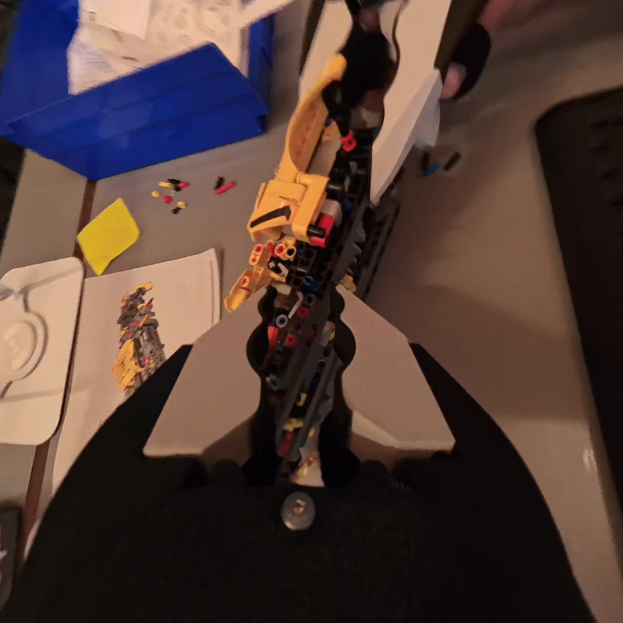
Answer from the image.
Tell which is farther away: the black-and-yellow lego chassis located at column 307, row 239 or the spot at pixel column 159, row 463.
The black-and-yellow lego chassis located at column 307, row 239
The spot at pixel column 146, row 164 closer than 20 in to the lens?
Yes
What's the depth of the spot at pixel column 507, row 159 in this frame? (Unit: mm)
239 mm
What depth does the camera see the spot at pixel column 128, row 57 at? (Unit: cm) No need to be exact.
25 cm
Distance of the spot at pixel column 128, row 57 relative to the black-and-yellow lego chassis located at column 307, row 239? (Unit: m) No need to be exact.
0.27 m
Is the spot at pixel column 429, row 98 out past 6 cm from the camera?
Yes
